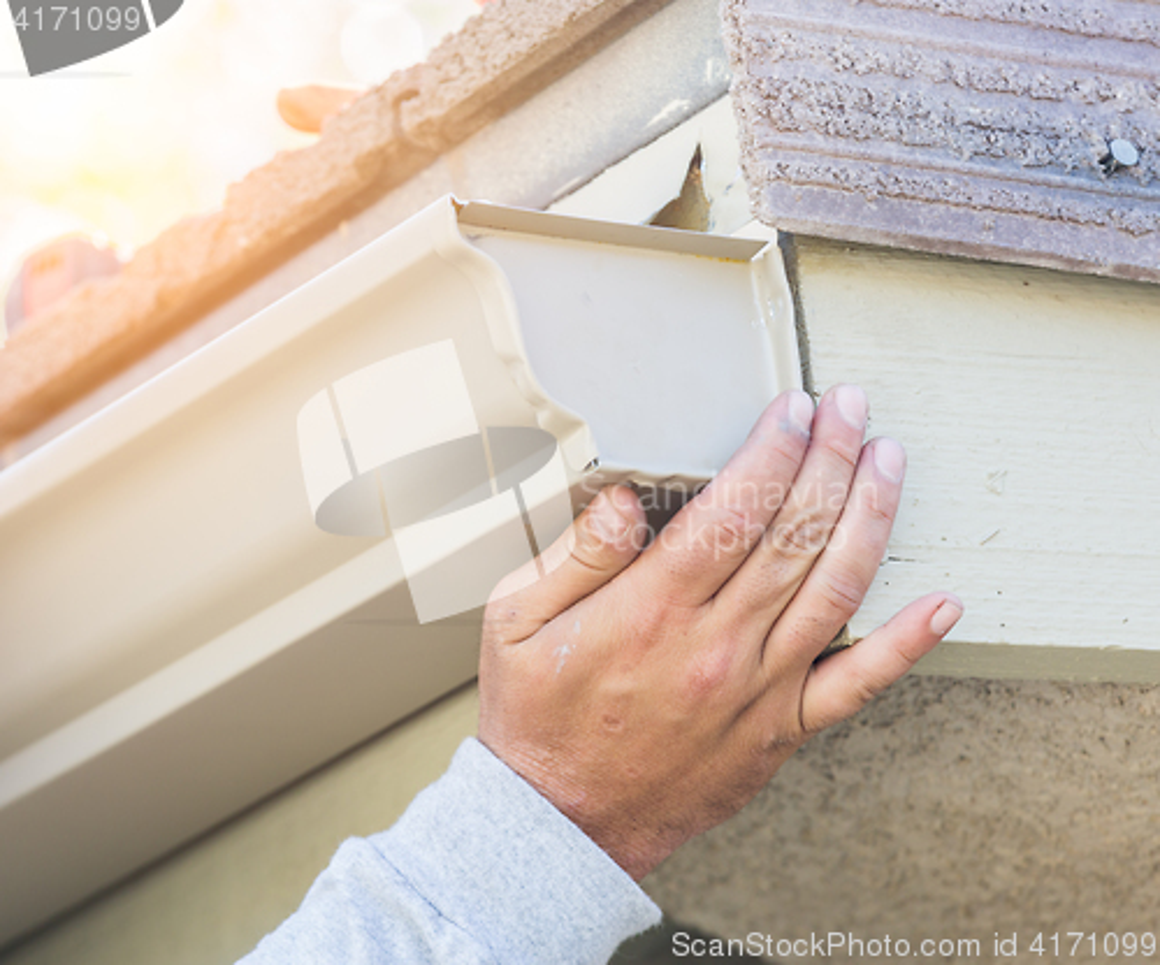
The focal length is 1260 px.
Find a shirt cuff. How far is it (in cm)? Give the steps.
Location: (513, 868)
Edge pixels: (414, 801), (625, 938)
Span in the image = sqrt((625 - 414)^2 + (938 - 801)^2) = 252 px
True span: about 9.0 cm
Distance from the camera = focal length * true span / span in the image = 1260 * 9.0 / 252 = 45.0 cm
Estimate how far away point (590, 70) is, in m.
0.542
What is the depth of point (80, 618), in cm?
53.7
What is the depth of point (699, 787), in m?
0.481
